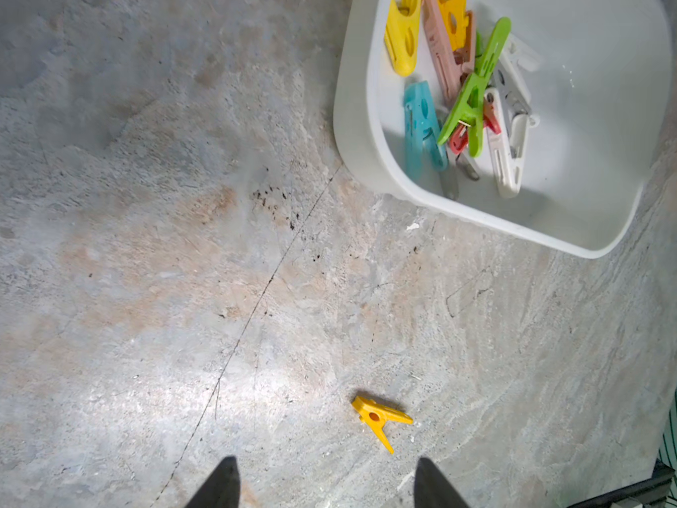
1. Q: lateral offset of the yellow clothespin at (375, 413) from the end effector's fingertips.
Just about 37 millimeters to the right.
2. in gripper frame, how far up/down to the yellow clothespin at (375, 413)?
It's 113 millimeters down in the gripper's frame.
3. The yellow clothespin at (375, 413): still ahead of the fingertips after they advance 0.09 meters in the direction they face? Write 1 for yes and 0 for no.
1
